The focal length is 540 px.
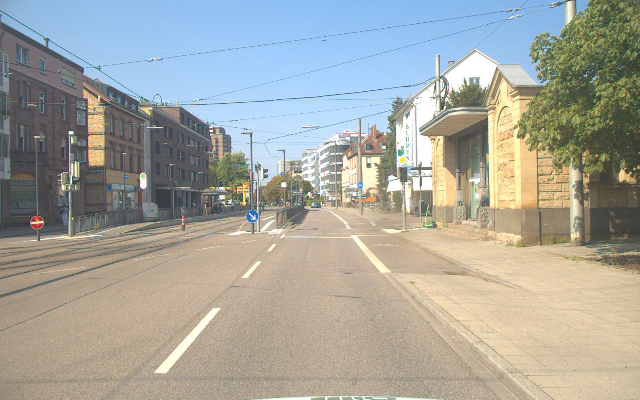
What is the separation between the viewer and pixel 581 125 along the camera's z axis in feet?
31.7

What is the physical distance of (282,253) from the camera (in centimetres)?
1677

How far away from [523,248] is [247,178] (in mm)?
14035

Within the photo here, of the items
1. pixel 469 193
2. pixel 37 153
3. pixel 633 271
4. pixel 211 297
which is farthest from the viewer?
pixel 37 153

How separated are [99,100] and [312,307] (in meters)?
57.3

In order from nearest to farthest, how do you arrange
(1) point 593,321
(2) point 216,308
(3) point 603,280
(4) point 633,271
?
(1) point 593,321
(2) point 216,308
(3) point 603,280
(4) point 633,271

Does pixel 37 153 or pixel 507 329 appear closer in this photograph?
pixel 507 329

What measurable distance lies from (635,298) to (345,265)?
6.95 meters

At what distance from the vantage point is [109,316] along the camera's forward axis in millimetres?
7561

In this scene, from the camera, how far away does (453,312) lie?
7290 millimetres

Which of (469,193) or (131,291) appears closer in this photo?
(131,291)

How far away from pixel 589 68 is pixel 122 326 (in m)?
8.82

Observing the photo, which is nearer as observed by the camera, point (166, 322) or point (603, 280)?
point (166, 322)

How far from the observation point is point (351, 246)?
1938 centimetres

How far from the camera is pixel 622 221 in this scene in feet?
51.9

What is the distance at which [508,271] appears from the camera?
37.8 feet

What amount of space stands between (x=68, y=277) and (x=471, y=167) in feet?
58.8

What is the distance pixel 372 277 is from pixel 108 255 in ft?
34.2

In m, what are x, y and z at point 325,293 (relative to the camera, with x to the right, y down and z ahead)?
(0.00, 1.57, 9.18)

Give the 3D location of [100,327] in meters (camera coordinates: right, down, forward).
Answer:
(-2.86, 1.59, 6.85)

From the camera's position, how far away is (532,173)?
15282 millimetres

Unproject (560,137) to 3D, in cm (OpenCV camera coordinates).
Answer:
(450, -108, 1028)

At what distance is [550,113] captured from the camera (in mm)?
11484
